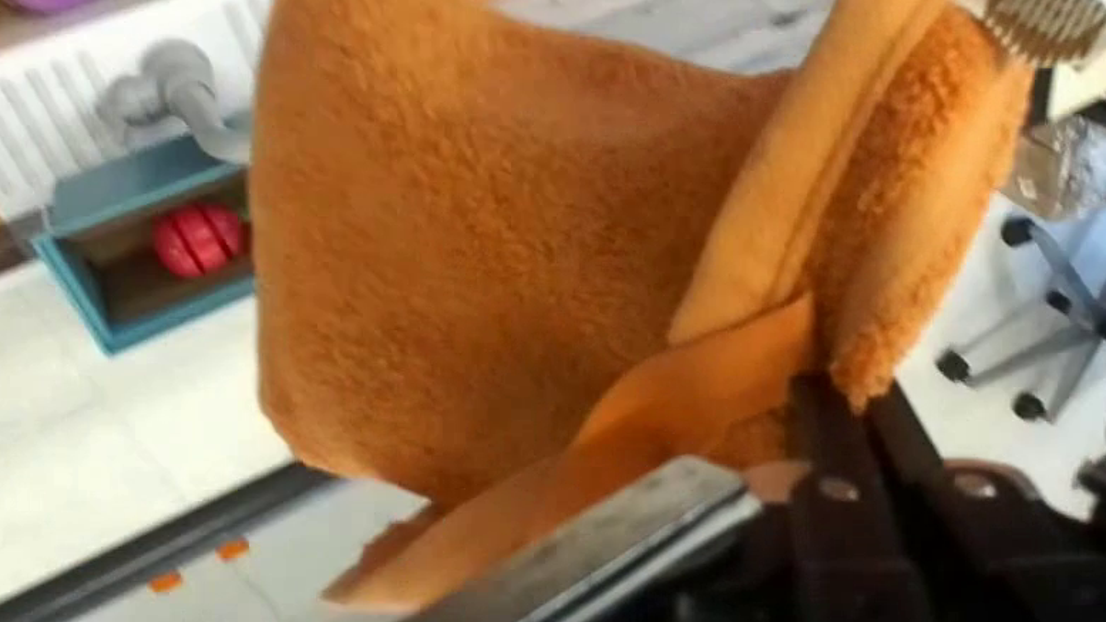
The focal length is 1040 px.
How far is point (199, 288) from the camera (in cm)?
72.3
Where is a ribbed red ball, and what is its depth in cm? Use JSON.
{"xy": [202, 239], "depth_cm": 70.1}
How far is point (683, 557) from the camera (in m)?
0.110
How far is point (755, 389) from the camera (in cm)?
16.2
